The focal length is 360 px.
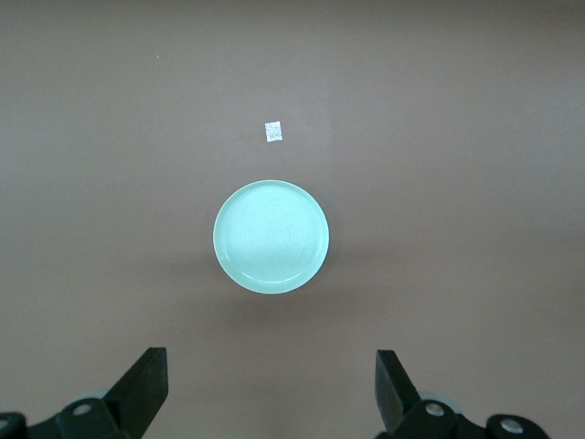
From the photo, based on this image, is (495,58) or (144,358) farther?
(495,58)

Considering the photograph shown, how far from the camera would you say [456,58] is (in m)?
0.56

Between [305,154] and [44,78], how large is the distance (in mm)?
420

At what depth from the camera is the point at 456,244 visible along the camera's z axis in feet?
1.96

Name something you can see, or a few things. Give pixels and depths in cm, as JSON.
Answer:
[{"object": "green plate", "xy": [272, 236], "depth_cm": 58.4}]

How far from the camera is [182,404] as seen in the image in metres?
0.61

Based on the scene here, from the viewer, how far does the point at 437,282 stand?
0.60 metres

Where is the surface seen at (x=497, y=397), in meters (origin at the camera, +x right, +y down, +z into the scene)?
(0.365, 0.314, 0.633)

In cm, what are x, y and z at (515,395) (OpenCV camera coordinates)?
(39.9, 31.1, 63.4)

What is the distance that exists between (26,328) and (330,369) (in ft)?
1.70

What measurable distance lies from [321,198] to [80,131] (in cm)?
39.5

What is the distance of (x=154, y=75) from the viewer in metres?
0.55

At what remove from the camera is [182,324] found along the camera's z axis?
0.60m

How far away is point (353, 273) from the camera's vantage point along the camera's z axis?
59.7 cm

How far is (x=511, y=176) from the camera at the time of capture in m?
0.59

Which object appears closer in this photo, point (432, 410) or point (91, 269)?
point (432, 410)

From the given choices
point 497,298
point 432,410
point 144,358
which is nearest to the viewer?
point 432,410

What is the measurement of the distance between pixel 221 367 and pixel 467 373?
0.43m
